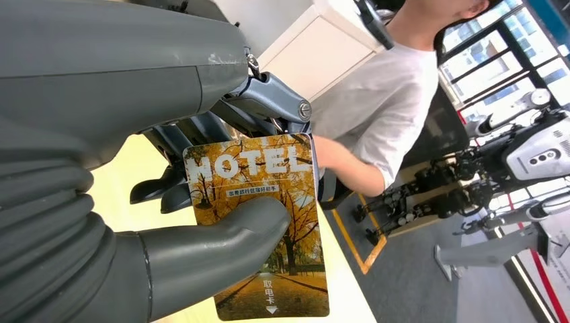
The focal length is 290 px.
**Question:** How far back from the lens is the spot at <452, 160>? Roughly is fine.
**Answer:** 1.7 m.

